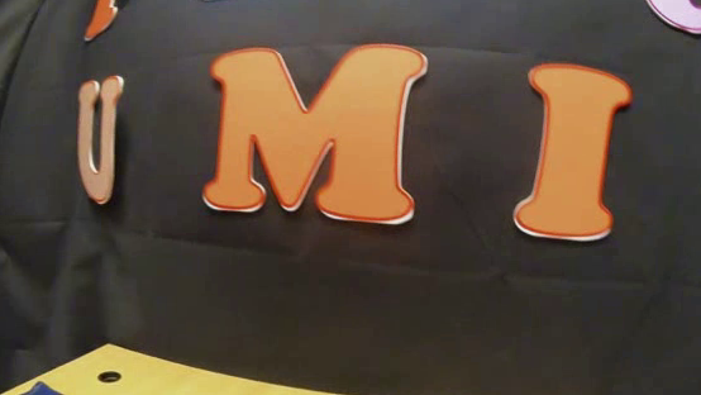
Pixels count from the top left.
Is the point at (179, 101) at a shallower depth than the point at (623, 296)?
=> No
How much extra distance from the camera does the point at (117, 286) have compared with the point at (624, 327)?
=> 7.3 inches
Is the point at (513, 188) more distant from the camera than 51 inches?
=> No
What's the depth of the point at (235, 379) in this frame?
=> 28.9 inches
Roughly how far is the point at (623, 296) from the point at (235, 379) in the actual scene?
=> 30.7 inches
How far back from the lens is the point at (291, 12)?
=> 26.4 inches
